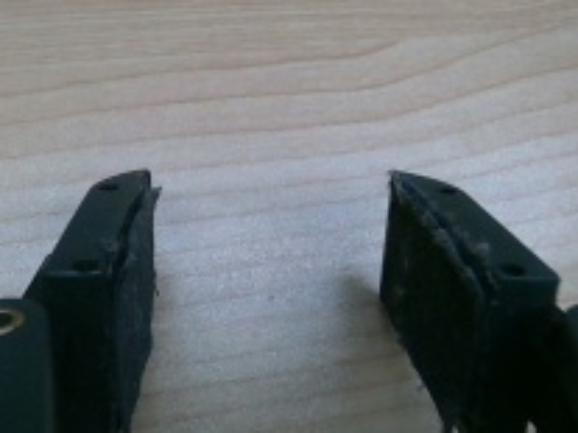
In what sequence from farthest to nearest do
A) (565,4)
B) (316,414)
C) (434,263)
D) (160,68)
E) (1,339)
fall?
(565,4) > (160,68) > (316,414) > (434,263) > (1,339)

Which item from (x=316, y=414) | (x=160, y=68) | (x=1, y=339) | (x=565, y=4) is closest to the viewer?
(x=1, y=339)

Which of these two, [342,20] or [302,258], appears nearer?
[302,258]

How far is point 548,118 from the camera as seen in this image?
141mm

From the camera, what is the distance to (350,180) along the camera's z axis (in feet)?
0.41

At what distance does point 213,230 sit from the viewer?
116mm

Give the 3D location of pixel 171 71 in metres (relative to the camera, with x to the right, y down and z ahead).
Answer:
(-0.027, -0.033, 0.133)

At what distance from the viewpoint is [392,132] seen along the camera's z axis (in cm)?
13.3

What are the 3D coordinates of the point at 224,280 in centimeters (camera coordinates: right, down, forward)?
(-1.2, 1.2, 11.1)

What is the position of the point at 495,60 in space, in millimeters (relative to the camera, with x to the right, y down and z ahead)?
(48, -37, 148)

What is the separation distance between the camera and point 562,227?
0.13 metres

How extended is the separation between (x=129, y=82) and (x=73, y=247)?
68mm

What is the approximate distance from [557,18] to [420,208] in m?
0.10

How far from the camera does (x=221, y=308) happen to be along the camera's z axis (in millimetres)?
109

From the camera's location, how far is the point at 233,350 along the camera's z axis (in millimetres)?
105

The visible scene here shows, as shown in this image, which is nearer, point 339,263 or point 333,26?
point 339,263

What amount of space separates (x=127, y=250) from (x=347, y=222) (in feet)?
0.18

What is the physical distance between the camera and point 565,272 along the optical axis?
0.403ft

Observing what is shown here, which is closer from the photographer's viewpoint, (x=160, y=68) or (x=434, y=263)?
(x=434, y=263)

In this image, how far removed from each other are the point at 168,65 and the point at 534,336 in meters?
0.10

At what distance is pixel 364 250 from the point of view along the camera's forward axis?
0.389ft

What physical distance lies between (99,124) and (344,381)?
0.07 m
